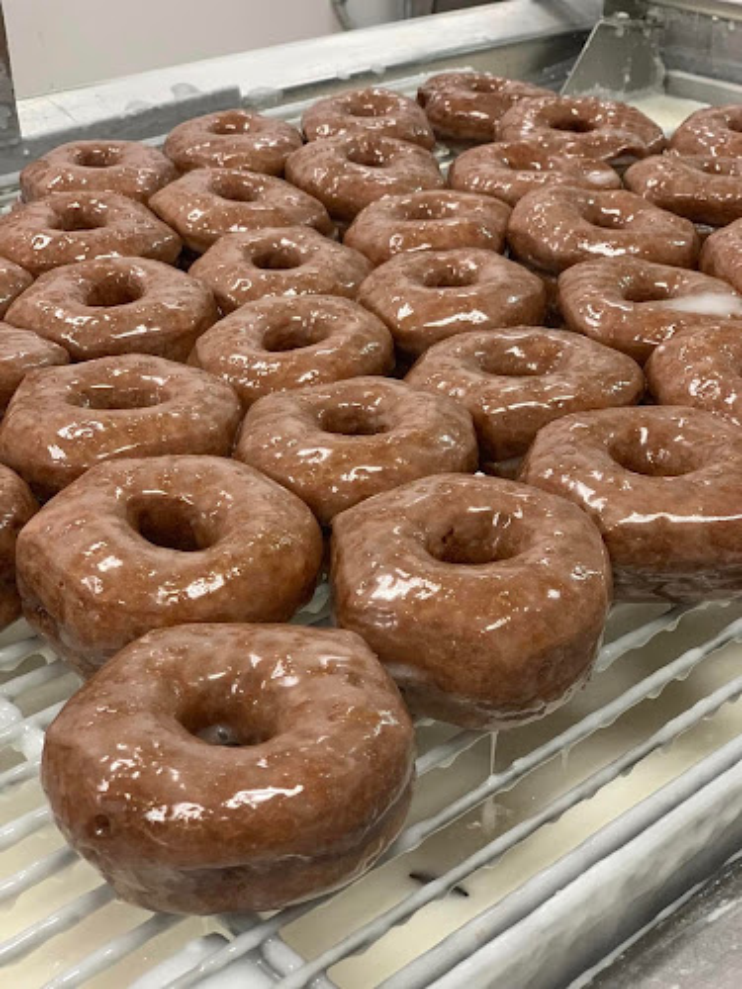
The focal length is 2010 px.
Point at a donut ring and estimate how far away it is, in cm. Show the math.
Position in the image: (236, 784)
Edge pixels: (46, 792), (410, 744)
Span in pixels = sqrt((410 - 46)^2 + (792 - 744)^2) = 367 px
Real span ≈ 9.3 cm
Depth = focal length * real span / span in pixels = 2010 * 9.3 / 367 = 50.9 cm
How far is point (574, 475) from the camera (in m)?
0.633
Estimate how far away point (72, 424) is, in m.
0.652
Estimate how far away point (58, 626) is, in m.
0.592
